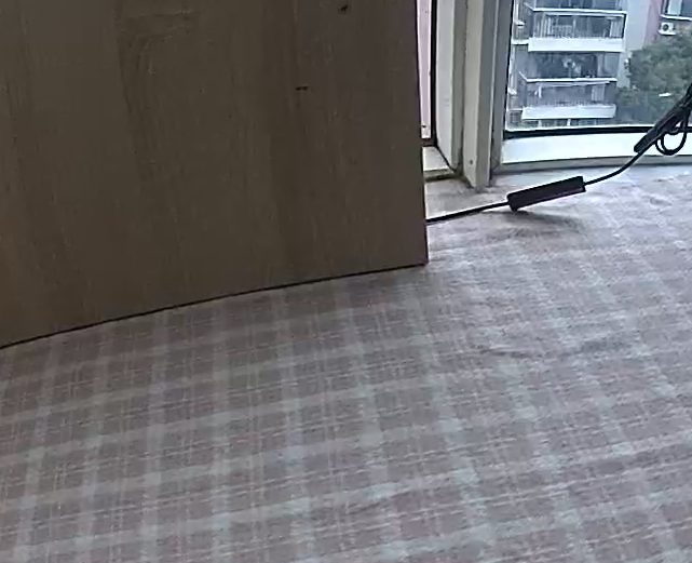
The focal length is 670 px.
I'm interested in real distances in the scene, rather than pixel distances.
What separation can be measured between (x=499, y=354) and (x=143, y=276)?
10.98 inches

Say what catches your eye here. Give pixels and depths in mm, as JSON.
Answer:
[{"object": "plaid cloth", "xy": [429, 494], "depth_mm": 354}, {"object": "wooden board", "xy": [105, 62], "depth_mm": 439}]

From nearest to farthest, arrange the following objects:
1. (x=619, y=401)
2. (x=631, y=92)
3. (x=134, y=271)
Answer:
(x=619, y=401)
(x=134, y=271)
(x=631, y=92)

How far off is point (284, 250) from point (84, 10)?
0.241 m

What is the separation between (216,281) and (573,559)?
0.334 metres

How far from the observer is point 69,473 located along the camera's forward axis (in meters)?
0.401

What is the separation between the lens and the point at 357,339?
0.462 m

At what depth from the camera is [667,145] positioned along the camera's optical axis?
628 mm

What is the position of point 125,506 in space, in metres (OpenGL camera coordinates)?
(-0.140, -0.127, -0.375)

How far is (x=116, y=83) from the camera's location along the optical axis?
0.446m

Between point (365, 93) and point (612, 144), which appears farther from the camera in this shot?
point (612, 144)

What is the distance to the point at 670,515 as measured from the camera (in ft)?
1.039

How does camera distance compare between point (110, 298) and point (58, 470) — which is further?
point (110, 298)

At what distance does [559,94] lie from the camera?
624mm

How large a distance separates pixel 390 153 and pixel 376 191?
0.030 m

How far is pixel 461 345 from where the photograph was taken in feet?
1.463

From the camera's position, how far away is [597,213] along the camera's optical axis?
0.562 metres

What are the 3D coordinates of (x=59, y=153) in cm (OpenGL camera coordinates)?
(-21.8, 10.1, -46.2)
